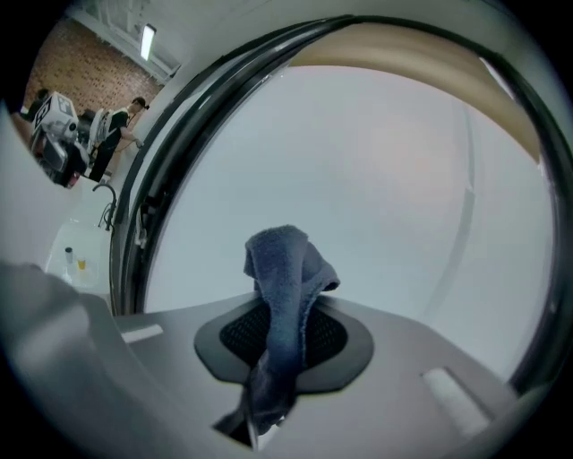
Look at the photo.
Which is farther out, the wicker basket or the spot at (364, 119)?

Not in the image

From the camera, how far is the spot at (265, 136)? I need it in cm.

19.1 centimetres

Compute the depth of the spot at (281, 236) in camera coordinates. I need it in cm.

8.6 centimetres

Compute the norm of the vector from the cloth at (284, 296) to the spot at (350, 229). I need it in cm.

8.8 centimetres

